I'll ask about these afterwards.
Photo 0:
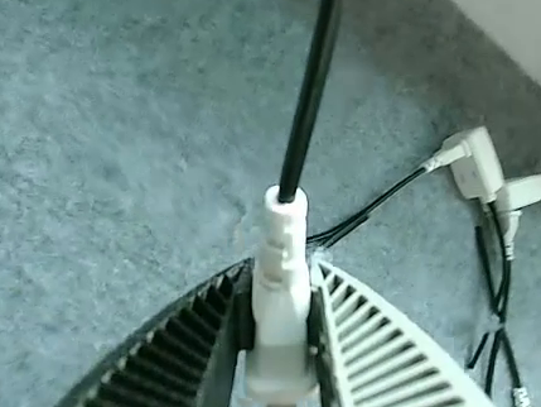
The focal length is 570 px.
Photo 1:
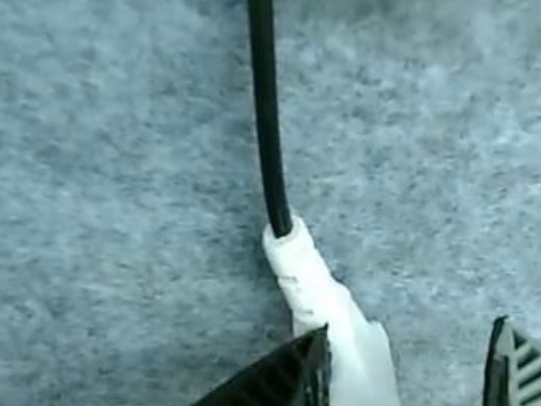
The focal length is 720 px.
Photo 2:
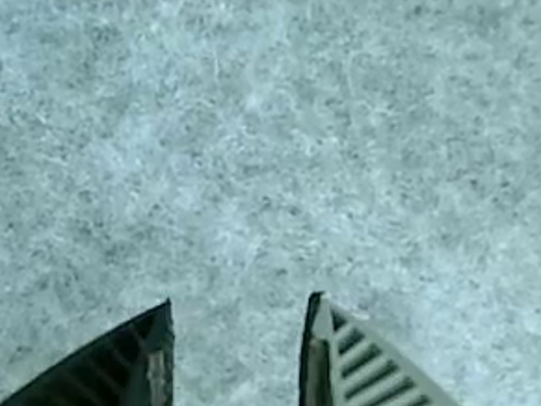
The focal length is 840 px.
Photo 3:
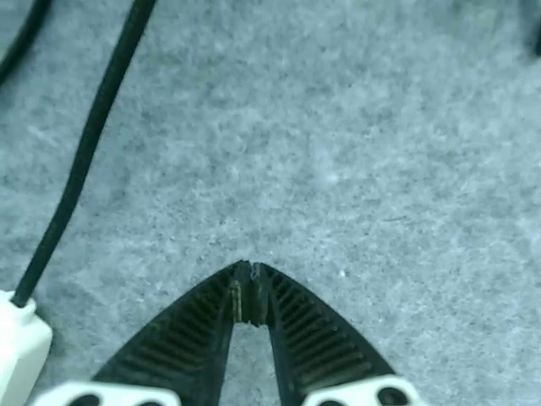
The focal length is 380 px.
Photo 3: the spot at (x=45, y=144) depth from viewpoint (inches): 5.3
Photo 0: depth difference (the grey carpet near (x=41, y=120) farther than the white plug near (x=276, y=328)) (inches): 7.2
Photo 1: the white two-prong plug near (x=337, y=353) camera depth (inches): 5.2
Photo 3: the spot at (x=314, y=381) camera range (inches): 3.2
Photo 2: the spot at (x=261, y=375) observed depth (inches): 6.1
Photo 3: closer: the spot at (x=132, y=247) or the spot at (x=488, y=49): spot at (x=488, y=49)
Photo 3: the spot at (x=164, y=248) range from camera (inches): 5.5
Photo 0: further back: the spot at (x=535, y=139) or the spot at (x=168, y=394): spot at (x=535, y=139)
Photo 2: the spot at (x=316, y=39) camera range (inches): 5.2
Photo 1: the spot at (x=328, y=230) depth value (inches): 5.0
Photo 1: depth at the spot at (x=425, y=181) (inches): 4.8
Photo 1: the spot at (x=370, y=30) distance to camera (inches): 4.2
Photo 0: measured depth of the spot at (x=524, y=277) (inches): 18.1
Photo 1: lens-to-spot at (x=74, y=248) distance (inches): 5.1
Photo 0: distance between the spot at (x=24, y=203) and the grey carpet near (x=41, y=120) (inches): 1.7
